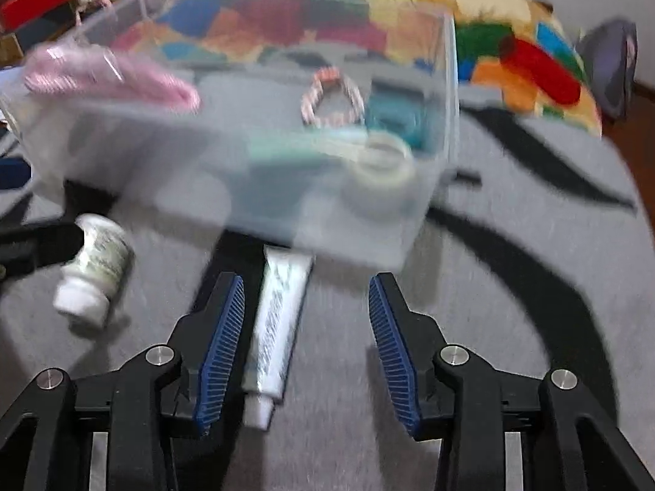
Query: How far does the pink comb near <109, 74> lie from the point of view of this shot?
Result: About 16 centimetres.
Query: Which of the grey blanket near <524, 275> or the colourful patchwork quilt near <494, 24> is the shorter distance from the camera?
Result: The grey blanket.
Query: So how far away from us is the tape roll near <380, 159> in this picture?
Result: About 12 centimetres.
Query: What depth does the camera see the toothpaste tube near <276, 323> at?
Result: About 15 centimetres.
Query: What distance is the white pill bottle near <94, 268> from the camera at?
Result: About 15 centimetres.
